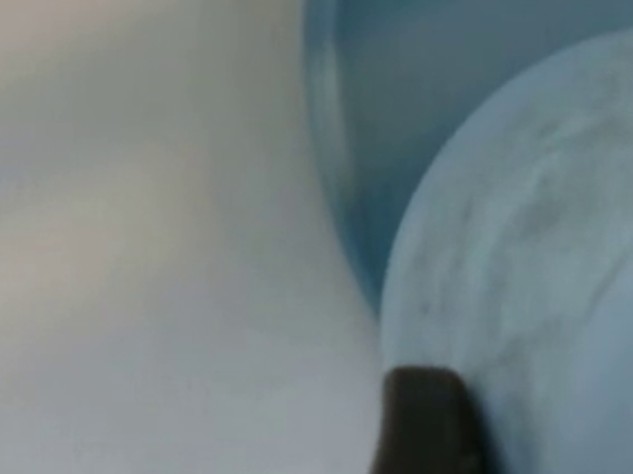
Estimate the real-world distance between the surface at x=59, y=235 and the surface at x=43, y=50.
0.032 m
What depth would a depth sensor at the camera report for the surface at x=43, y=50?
0.231 m
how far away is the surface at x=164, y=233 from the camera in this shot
0.234 m
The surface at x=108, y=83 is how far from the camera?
0.231 m
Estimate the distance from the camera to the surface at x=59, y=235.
0.235 m
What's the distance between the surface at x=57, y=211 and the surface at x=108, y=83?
0.024 m
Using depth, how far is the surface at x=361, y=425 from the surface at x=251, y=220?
0.040 m
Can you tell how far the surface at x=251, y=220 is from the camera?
0.233 m
